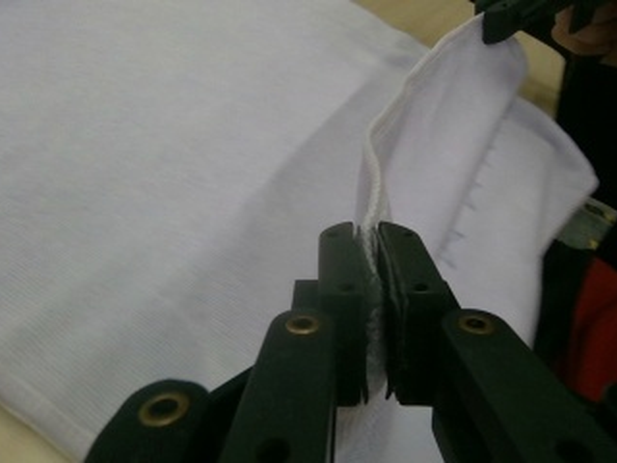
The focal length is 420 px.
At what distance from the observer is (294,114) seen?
0.249 m

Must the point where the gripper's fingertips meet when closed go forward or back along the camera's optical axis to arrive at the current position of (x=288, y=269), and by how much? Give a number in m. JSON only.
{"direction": "forward", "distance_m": 0.066}

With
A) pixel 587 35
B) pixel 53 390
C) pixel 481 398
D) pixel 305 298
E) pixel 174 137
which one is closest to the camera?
pixel 481 398

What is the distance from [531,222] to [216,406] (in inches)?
9.22

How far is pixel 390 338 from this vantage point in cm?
8.5

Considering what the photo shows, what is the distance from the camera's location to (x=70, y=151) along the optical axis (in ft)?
0.592

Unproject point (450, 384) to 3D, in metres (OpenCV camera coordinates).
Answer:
(0.024, 0.026, 0.070)

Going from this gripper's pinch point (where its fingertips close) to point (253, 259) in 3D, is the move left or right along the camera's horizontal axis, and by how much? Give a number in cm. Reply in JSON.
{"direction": "left", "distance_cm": 3.7}

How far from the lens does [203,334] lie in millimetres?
149

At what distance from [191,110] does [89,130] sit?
5.1 cm

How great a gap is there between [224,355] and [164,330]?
2.2cm

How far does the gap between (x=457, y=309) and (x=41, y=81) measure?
0.702 ft

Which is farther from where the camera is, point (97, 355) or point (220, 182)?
point (220, 182)

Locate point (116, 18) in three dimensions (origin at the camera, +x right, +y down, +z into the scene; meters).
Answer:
(-0.112, -0.125, 0.249)

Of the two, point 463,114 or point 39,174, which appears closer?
point 39,174

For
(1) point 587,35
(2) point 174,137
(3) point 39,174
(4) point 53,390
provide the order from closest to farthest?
(4) point 53,390 → (3) point 39,174 → (2) point 174,137 → (1) point 587,35

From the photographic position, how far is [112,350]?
5.40 inches

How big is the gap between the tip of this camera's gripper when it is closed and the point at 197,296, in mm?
74

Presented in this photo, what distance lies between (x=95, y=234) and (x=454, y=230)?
0.549 ft

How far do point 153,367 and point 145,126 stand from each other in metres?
0.118

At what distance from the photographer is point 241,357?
0.149 m

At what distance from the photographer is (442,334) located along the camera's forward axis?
7.0 centimetres

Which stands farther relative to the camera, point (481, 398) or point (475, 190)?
point (475, 190)

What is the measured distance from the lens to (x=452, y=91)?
0.243 meters

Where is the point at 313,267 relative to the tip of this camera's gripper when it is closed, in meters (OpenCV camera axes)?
(-0.012, 0.008, 0.071)

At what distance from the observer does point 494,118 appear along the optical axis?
26.6 centimetres

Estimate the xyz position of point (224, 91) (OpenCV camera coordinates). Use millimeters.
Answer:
(-47, -79, 240)
